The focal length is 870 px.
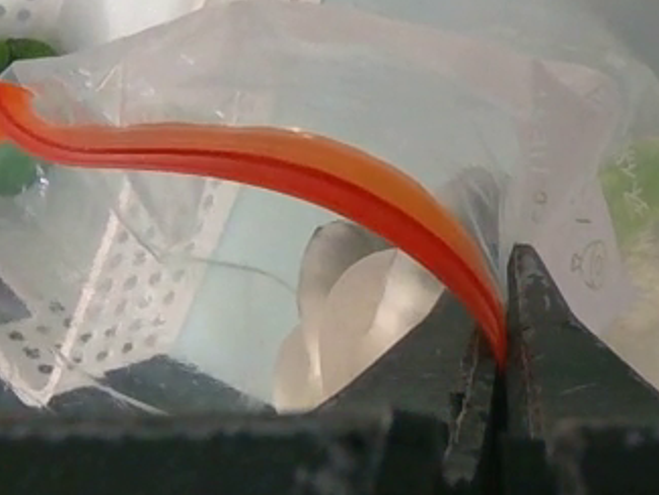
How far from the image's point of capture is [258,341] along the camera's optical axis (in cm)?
48.6

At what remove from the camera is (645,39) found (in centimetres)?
33.8

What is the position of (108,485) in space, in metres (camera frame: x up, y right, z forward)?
(-0.009, -0.008, 0.037)

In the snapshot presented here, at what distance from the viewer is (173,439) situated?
0.04 metres

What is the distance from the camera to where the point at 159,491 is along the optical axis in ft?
0.12

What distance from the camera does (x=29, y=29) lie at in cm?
56.8

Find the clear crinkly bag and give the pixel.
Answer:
[309,65]

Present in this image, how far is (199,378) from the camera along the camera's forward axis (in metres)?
0.51

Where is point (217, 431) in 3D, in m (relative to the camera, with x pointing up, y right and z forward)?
(-0.007, -0.004, 0.037)

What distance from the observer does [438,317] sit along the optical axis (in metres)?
0.11

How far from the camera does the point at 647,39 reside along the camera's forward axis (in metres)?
0.34
